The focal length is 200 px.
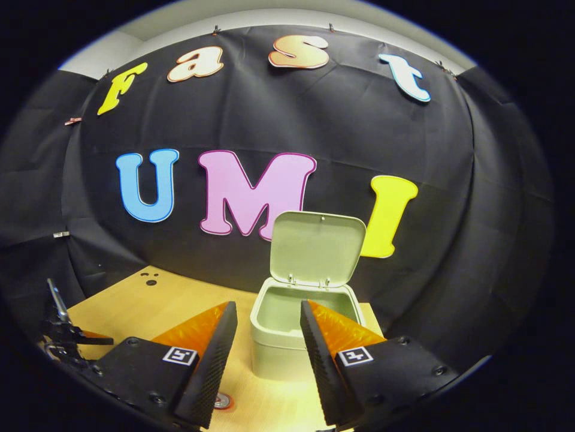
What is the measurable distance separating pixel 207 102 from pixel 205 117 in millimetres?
62

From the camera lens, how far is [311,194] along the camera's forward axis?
531mm

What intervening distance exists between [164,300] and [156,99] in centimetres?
85.4

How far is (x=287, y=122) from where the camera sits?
1.553 feet

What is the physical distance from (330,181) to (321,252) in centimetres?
23.5

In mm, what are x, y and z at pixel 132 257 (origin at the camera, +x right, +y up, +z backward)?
(-787, -238, -721)

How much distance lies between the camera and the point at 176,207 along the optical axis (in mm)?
576

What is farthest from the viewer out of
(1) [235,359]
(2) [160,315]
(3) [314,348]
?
(2) [160,315]

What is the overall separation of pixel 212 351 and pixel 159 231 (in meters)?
0.719

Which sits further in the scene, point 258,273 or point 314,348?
point 258,273

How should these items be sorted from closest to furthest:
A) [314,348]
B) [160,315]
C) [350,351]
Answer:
[350,351], [314,348], [160,315]

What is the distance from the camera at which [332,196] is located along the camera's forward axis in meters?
0.527

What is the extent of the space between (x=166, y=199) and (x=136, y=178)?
16.5 centimetres

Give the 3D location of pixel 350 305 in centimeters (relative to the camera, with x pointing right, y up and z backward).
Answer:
(13.8, -21.0, -34.9)

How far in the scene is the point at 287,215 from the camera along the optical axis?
36.6cm

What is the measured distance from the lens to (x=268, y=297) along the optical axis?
16.73 inches

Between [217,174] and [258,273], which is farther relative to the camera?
[258,273]

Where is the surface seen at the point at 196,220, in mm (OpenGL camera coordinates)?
(-303, -15, -590)

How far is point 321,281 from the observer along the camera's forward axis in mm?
414

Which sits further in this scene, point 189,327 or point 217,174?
point 217,174

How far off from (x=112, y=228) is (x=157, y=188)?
43.5cm

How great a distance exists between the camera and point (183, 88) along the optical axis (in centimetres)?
43.5

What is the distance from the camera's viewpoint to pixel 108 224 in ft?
2.014
